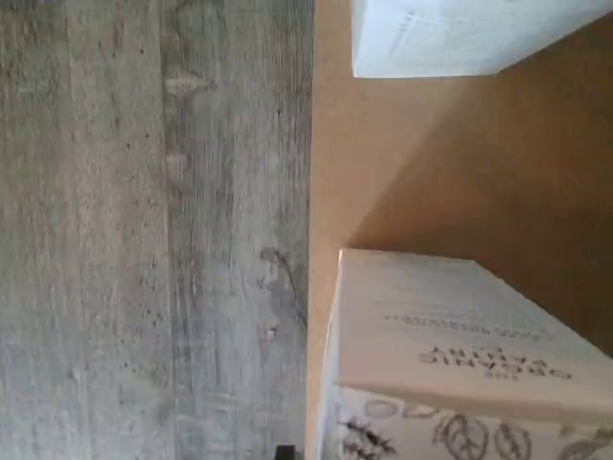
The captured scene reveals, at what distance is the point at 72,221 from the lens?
35.8 centimetres

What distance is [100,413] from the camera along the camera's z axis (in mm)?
377

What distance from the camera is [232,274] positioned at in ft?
1.185

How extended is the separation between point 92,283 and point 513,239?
0.251 m

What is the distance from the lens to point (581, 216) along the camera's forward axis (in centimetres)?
27.5

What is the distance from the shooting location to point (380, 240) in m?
0.283

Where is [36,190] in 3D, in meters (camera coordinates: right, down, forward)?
(-0.170, -0.031, 0.355)

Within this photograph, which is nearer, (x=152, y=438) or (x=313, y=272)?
(x=313, y=272)

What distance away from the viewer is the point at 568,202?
0.275m

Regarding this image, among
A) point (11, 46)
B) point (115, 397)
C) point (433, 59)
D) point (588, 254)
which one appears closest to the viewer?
point (433, 59)

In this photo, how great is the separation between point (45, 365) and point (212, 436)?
116 millimetres

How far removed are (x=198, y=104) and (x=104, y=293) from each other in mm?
131

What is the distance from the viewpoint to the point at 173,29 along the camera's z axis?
0.340m

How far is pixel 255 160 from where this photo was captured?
35.0cm

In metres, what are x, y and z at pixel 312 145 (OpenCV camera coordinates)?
(-0.001, -0.046, 0.278)

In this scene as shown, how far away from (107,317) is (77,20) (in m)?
0.179

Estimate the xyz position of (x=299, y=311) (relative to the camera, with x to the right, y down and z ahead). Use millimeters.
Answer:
(-10, 45, 365)

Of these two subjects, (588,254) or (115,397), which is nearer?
(588,254)

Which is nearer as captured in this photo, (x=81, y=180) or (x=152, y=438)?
(x=81, y=180)

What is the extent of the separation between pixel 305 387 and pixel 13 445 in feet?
0.645

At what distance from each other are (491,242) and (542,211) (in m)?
0.028

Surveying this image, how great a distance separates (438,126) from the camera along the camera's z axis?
0.896 feet

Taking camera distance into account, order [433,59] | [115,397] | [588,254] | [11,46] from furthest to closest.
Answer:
[115,397], [11,46], [588,254], [433,59]
